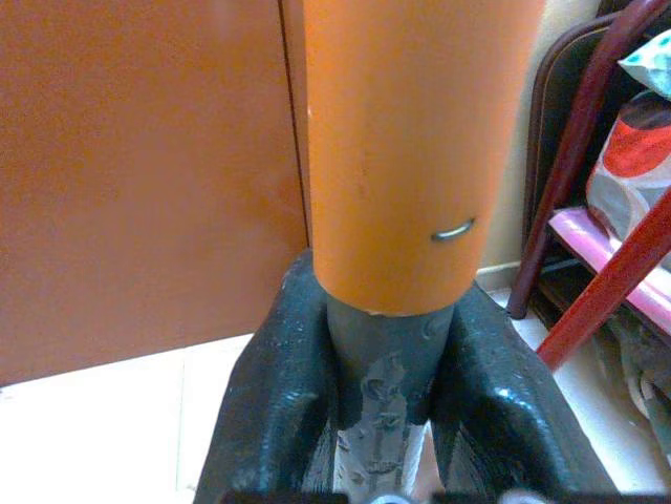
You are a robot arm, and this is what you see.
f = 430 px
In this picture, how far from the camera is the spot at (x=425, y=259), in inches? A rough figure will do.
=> Its depth is about 2 inches.
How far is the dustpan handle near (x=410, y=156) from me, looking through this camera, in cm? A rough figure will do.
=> About 6 centimeters from the camera.
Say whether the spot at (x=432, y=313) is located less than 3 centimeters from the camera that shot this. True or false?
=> False.
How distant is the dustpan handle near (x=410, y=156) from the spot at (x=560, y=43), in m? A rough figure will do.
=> It comes to 0.87 meters.
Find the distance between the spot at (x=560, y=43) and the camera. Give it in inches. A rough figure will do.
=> Roughly 30 inches from the viewpoint.
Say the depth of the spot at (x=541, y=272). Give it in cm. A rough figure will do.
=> 100 centimeters or so.
